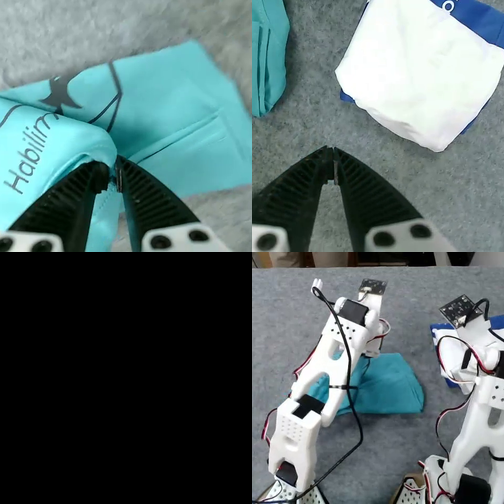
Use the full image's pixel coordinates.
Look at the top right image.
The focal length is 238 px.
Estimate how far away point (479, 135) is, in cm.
32.4
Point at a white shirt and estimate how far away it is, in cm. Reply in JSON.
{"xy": [424, 79], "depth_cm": 24.5}
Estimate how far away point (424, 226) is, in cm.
7.9
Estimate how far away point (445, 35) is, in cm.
25.3
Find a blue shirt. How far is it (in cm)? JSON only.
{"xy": [479, 20], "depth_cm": 27.0}
